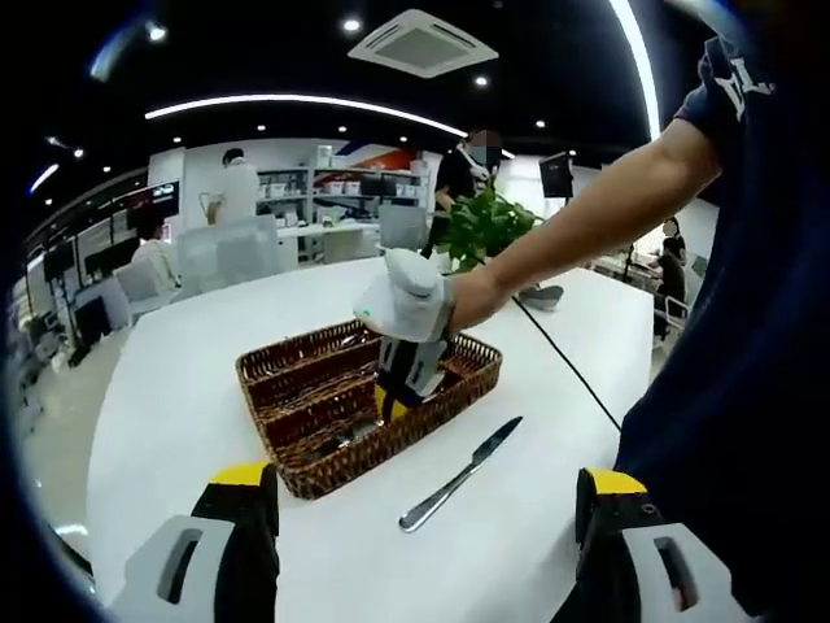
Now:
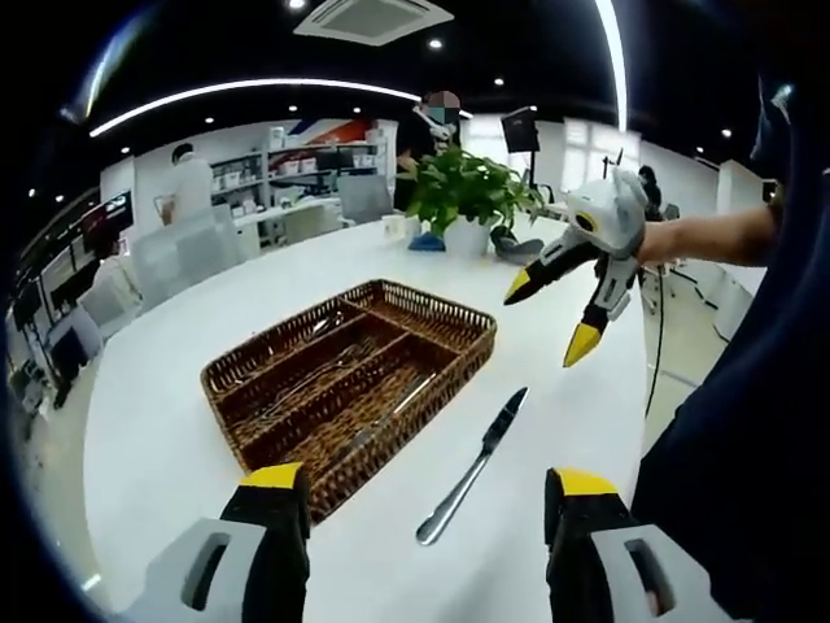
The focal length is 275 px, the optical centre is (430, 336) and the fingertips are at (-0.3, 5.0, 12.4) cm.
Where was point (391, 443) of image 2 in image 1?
[392, 442]
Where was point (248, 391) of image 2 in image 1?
[277, 382]
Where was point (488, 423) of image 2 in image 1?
[480, 441]
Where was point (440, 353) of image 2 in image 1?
[448, 376]
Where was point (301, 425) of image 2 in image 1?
[319, 417]
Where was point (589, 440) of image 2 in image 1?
[572, 468]
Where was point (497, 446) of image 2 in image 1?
[484, 461]
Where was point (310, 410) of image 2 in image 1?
[329, 407]
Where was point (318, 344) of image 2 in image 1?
[343, 354]
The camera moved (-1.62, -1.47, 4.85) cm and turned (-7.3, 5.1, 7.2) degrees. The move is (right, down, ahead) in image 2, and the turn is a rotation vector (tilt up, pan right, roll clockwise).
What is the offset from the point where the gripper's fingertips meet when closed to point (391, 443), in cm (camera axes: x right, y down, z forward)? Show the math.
Match in image 1: (392, 442)
Lens distortion: small
Without the rotation = (392, 442) rotated by (7.3, -5.1, -7.2) degrees = (380, 410)
Parallax in y = 410 − 443 = -33 px
Pixels from centre = 410 − 336 = 74 px
Depth = (focal length × move down − pixels from centre × move ahead) ÷ parallax = (275 × (-1.47) − 74 × 4.85) ÷ (-33) = (-404.25 − 358.9) ÷ (-33) = -763.15 ÷ (-33) = 23.1 cm
Right of the camera ≈ -3.5 cm
Down from the camera ≈ 9.6 cm
Offset = (right, down, depth) − fingertips = (-3.5, 9.6, 23.1) − (-0.3, 5.0, 12.4) = (-3.2, 4.6, 10.7) cm
Between the fingers? no
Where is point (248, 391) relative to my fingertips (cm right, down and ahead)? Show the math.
Match in image 1: (277, 382)
Lens distortion: large, but it has little effect on this depth
Without the rotation = (277, 382) rotated by (7.3, -5.1, -7.2) degrees = (252, 369)
Parallax in y = 369 − 391 = -22 px
Pixels from centre = 369 − 336 = 33 px
Depth = (focal length × move down − pixels from centre × move ahead) ÷ parallax = (275 × (-1.47) − 33 × 4.85) ÷ (-22) = (-404.25 − 160.05) ÷ (-22) = -564.3 ÷ (-22) = 25.6 cm
Right of the camera ≈ -20.6 cm
Down from the camera ≈ 6.2 cm
Offset = (right, down, depth) − fingertips = (-20.6, 6.2, 25.6) − (-0.3, 5.0, 12.4) = (-20.3, 1.2, 13.2) cm
Between the fingers? no
